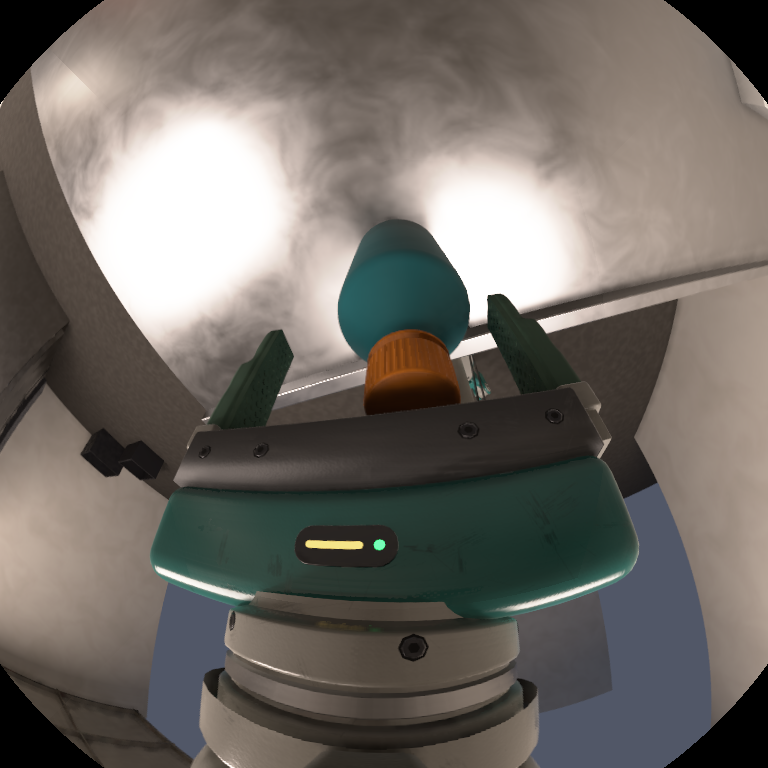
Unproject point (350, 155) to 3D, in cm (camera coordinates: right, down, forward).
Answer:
(-2.5, -17.0, 16.5)

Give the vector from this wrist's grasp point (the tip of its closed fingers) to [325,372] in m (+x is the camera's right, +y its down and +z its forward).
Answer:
(-0.061, 0.019, 0.147)

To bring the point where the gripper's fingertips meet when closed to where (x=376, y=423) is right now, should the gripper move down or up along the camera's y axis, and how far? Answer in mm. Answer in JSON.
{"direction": "down", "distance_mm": 40}

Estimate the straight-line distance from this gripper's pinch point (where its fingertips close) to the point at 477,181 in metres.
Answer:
0.147

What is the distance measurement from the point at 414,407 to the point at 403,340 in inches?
0.87

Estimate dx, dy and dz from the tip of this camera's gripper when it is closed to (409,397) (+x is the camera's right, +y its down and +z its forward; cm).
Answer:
(0.8, 3.5, -6.1)

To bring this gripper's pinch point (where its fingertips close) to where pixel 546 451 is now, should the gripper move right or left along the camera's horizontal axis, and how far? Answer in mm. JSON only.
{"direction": "right", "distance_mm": 33}

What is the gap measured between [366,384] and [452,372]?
0.028 metres

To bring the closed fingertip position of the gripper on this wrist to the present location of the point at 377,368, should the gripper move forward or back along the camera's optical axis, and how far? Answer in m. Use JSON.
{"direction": "back", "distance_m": 0.060}

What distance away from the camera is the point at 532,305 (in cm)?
24.4

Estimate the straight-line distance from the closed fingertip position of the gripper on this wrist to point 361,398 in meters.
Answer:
1.381

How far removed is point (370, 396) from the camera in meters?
0.088

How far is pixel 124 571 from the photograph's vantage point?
179.7cm

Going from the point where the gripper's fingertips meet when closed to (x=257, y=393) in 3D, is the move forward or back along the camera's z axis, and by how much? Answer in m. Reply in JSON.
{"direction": "back", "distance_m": 0.031}

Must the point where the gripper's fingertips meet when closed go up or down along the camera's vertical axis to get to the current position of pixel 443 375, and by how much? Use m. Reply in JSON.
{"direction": "down", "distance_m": 0.029}

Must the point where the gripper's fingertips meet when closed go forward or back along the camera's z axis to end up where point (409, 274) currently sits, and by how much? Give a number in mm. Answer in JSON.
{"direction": "back", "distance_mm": 37}

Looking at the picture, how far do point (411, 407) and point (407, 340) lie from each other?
2.2cm

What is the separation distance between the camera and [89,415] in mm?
1785

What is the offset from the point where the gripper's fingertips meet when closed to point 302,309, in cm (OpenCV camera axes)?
(-7.6, -3.8, 10.4)

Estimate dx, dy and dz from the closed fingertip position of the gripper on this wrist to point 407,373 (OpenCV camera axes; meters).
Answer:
(0.007, 0.028, -0.067)
